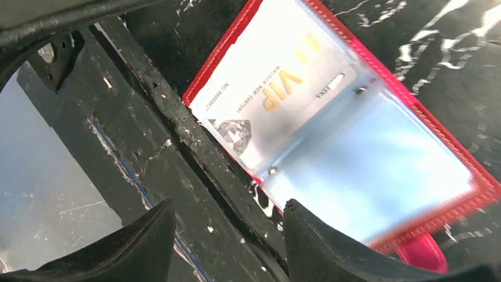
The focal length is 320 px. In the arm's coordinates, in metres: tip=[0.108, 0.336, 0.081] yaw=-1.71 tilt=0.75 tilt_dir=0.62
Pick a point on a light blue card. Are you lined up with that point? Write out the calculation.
Light blue card: at (379, 166)
Spot straight below the gripper: (280, 164)
Offset right in the picture ≈ 0.054 m
Offset up in the picture ≈ 0.010 m
Picture right, in the arm's axes = (cos(yaw), sin(yaw)) = (cos(-1.71), sin(-1.71)) = (-0.139, -0.990)
Picture up, in the arm's axes = (-sin(yaw), cos(yaw)) = (0.990, -0.139)
Move = offset right × picture right + offset up × picture up = 0.054 × (-0.139, -0.990) + 0.010 × (0.990, -0.139) = (0.002, -0.055) m
Target = tip + move = (0.108, 0.336) + (0.002, -0.055) = (0.110, 0.281) m
Distance to move = √(0.002² + (-0.055)²) = 0.055 m
Lined up (within 0.02 m)? 0.055 ≥ 0.02, so no
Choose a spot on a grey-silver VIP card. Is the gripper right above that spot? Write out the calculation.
Grey-silver VIP card: at (274, 93)
Spot straight below the gripper: (280, 164)
Offset right in the picture ≈ -0.005 m
Offset up in the picture ≈ 0.043 m
Picture right, in the arm's axes = (cos(yaw), sin(yaw)) = (cos(-1.71), sin(-1.71)) = (-0.139, -0.990)
Picture up, in the arm's axes = (-sin(yaw), cos(yaw)) = (0.990, -0.139)
Move = offset right × picture right + offset up × picture up = -0.005 × (-0.139, -0.990) + 0.043 × (0.990, -0.139) = (0.043, -0.001) m
Target = tip + move = (0.108, 0.336) + (0.043, -0.001) = (0.151, 0.335) m
Distance to move = √(0.043² + (-0.001)²) = 0.043 m
Lined up (within 0.02 m)? 0.043 ≥ 0.02, so no
